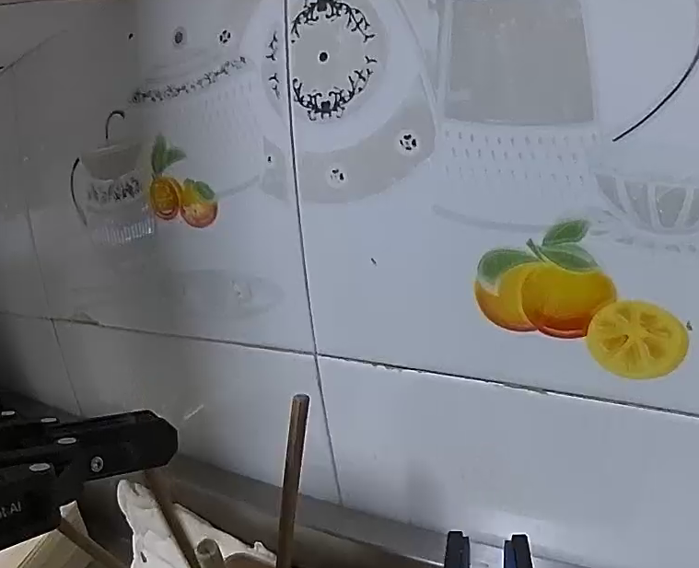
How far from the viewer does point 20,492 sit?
0.135 metres

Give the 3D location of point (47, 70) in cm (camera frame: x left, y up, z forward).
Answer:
(25.8, 18.8, 40.4)

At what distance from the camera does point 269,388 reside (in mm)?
361

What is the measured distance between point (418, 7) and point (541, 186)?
10.0cm

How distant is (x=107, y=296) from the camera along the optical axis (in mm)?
436

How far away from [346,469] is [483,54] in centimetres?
25.5

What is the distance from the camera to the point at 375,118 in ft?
0.869

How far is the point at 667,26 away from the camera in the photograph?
0.600 ft

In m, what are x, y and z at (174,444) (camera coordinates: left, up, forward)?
(0.072, -0.060, 0.215)

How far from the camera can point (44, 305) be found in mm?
509

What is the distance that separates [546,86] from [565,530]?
0.230m

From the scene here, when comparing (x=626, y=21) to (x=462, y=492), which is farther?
(x=462, y=492)

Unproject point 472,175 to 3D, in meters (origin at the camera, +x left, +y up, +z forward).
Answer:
(-0.053, 0.049, 0.247)

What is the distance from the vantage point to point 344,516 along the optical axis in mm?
350

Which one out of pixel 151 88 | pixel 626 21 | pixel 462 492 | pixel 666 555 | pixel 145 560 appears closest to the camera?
pixel 626 21

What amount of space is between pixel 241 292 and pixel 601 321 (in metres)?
0.211

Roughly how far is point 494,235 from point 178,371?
0.874 feet

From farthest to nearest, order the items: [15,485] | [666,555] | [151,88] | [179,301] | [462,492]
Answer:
[179,301] → [151,88] → [462,492] → [666,555] → [15,485]

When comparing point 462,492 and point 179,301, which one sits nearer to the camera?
point 462,492

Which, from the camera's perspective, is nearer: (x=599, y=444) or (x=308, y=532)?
(x=599, y=444)

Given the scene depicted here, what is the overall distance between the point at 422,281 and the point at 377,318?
0.035m

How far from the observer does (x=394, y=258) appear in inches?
11.09

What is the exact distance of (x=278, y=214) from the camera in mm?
314
